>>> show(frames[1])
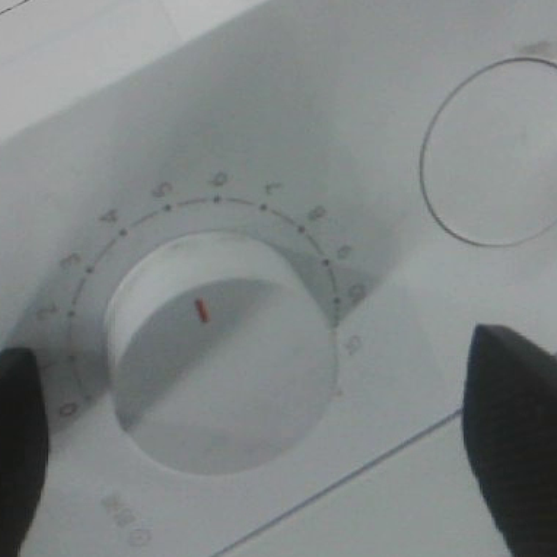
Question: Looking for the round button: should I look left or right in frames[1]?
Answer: right

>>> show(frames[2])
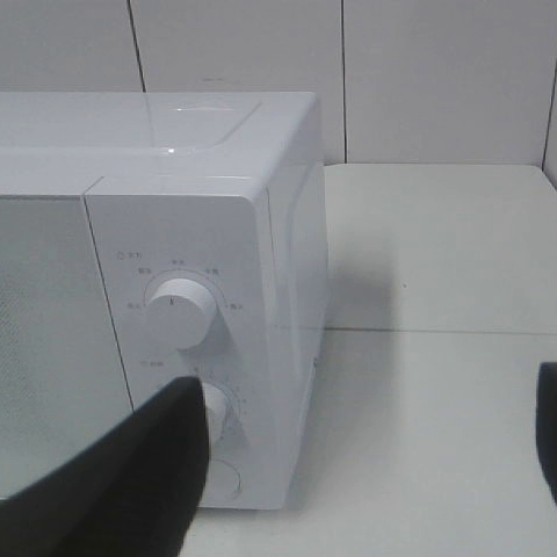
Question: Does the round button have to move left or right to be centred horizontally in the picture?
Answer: right

